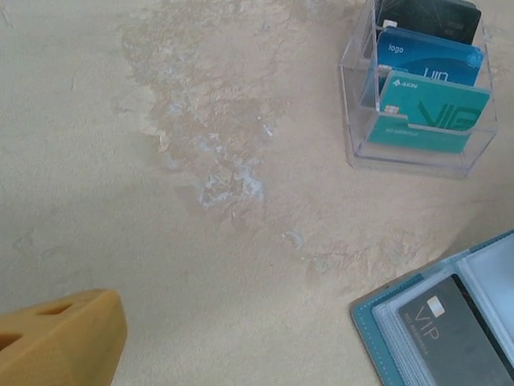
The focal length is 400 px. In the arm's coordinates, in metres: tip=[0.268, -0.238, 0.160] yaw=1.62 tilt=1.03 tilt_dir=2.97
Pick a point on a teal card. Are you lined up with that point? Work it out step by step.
Teal card: pixel (430, 113)
Where the gripper would land if lowered vertically: (222, 350)
Error right in the picture: about 0.129 m
Error up in the picture: about 0.162 m
Picture right, in the arm's axes = (cos(yaw), sin(yaw)) = (cos(1.62), sin(1.62)) = (-0.049, 0.999)
Picture up, in the arm's axes = (-sin(yaw), cos(yaw)) = (-0.999, -0.049)
Move = error right * picture right + error up * picture up = 0.129 * (-0.049, 0.999) + 0.162 * (-0.999, -0.049) = (-0.168, 0.121) m
Goal = tip + move = (0.268, -0.238) + (-0.168, 0.121) = (0.100, -0.117) m
Distance to move = sqrt((-0.168)^2 + 0.121^2) = 0.207 m
Lined up (within 0.02 m)? 0.207 >= 0.02, so no
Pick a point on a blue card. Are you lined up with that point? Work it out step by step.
Blue card: pixel (430, 67)
Where the gripper would land if lowered vertically: (222, 350)
Error right in the picture: about 0.124 m
Error up in the picture: about 0.192 m
Picture right, in the arm's axes = (cos(yaw), sin(yaw)) = (cos(1.62), sin(1.62)) = (-0.049, 0.999)
Picture up, in the arm's axes = (-sin(yaw), cos(yaw)) = (-0.999, -0.049)
Move = error right * picture right + error up * picture up = 0.124 * (-0.049, 0.999) + 0.192 * (-0.999, -0.049) = (-0.198, 0.114) m
Goal = tip + move = (0.268, -0.238) + (-0.198, 0.114) = (0.070, -0.124) m
Distance to move = sqrt((-0.198)^2 + 0.114^2) = 0.228 m
Lined up (within 0.02 m)? 0.228 >= 0.02, so no
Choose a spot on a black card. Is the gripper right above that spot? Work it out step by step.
Black card: pixel (425, 11)
Where the gripper would land if lowered vertically: (222, 350)
Error right in the picture: about 0.113 m
Error up in the picture: about 0.230 m
Picture right, in the arm's axes = (cos(yaw), sin(yaw)) = (cos(1.62), sin(1.62)) = (-0.049, 0.999)
Picture up, in the arm's axes = (-sin(yaw), cos(yaw)) = (-0.999, -0.049)
Move = error right * picture right + error up * picture up = 0.113 * (-0.049, 0.999) + 0.230 * (-0.999, -0.049) = (-0.235, 0.102) m
Goal = tip + move = (0.268, -0.238) + (-0.235, 0.102) = (0.033, -0.136) m
Distance to move = sqrt((-0.235)^2 + 0.102^2) = 0.256 m
Lined up (within 0.02 m)? 0.256 >= 0.02, so no
